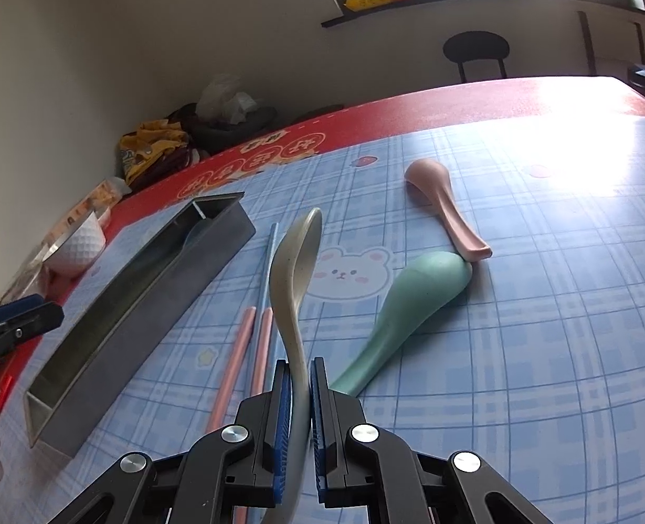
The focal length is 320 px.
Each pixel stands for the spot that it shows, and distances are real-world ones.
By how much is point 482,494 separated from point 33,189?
1.13 meters

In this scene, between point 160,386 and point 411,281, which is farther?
point 160,386

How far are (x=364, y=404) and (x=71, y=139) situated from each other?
3.924 ft

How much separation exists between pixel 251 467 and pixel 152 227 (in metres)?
0.49

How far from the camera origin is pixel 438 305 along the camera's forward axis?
0.508ft

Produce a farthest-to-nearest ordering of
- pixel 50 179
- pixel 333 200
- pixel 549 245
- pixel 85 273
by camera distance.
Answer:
pixel 50 179, pixel 85 273, pixel 333 200, pixel 549 245

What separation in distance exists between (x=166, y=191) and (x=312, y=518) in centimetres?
64.6

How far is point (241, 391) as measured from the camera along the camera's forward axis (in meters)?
0.17

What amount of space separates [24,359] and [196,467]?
55.3 cm

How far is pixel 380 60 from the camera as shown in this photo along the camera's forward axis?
1.05 metres

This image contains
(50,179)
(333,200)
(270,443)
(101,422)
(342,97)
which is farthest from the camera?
(342,97)

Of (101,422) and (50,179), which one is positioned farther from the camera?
(50,179)

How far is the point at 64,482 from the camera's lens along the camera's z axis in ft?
0.48

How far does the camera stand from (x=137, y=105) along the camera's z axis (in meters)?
1.08

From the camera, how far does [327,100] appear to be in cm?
119.3

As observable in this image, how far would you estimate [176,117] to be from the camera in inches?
42.69

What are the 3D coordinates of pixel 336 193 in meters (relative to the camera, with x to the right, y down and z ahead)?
(0.013, -0.065, 0.305)

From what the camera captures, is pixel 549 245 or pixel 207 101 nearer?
pixel 549 245

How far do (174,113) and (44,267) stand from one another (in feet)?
2.96

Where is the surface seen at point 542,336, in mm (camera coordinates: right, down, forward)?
(108, 33, 128)

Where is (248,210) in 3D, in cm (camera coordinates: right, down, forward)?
(-8.2, -5.9, 35.3)

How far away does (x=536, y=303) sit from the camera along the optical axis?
14.2cm

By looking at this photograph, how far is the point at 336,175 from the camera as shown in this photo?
338 mm
